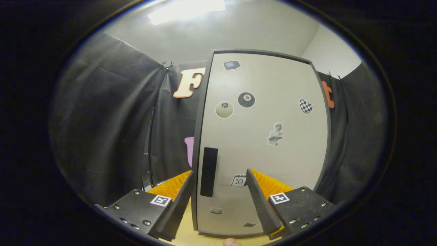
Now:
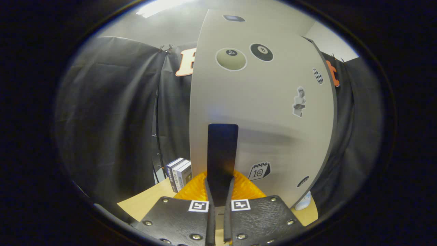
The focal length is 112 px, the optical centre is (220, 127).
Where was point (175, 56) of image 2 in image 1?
[175, 76]
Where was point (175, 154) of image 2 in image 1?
[166, 175]
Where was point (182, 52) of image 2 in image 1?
[182, 72]
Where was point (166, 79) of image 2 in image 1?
[163, 98]
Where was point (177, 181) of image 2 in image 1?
hidden
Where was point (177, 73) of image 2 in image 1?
[174, 94]
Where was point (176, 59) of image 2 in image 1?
[175, 78]
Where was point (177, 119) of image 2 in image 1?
[169, 140]
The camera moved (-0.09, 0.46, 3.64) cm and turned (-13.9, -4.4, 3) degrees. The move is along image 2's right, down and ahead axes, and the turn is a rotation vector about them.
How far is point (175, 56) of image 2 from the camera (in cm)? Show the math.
In image 1: (175, 76)
Lens distortion: too large to triangulate
Estimated depth ≈ 74.6 cm
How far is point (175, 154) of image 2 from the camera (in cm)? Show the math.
In image 1: (166, 175)
Lens distortion: too large to triangulate
Estimated depth ≈ 88.7 cm
